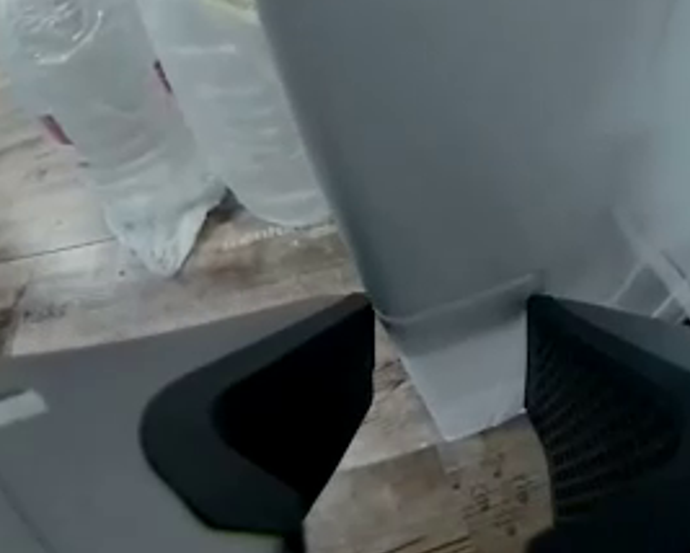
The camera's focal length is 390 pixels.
1. Would you say the spot at pixel (104, 156) sits under 33 in away from the camera?
Yes.
2. Depth reading at the spot at pixel (262, 326)?
Relative to the camera, the spot at pixel (262, 326) sits at a depth of 3.3 in.
3. Does the camera see the spot at pixel (417, 448) from a shorter distance than the spot at pixel (179, 303)?
Yes.
4. which one is more distant the spot at pixel (404, 471) or the spot at pixel (107, 171)
Depth comparison of the spot at pixel (404, 471) and the spot at pixel (107, 171): the farther is the spot at pixel (107, 171).
5. What distance separates the spot at pixel (417, 448) from the spot at pixel (179, 303)?
The distance from the spot at pixel (417, 448) to the spot at pixel (179, 303) is 14.1 in.
